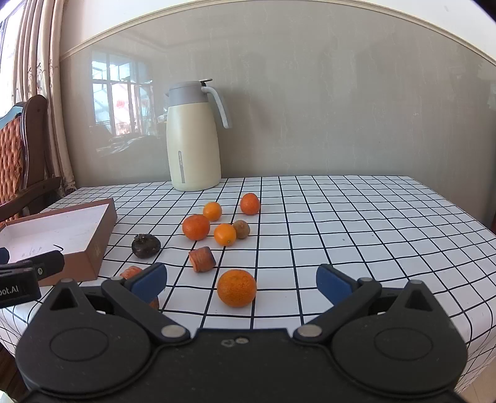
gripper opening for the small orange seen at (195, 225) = 0.041 m.
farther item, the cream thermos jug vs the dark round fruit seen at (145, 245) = The cream thermos jug.
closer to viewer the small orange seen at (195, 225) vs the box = The small orange.
